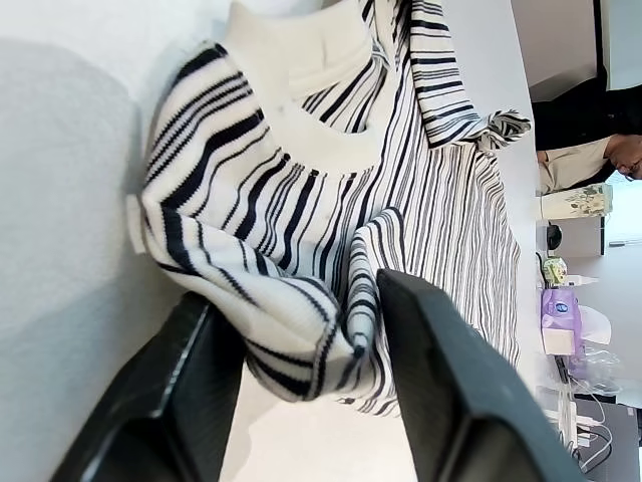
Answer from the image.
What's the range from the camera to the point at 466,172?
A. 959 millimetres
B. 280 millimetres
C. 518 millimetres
B
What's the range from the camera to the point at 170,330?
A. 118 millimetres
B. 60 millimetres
B
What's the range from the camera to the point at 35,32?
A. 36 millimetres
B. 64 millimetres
B
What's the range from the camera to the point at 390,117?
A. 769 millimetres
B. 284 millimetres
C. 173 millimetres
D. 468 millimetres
C
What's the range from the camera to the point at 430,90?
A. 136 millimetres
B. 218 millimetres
B
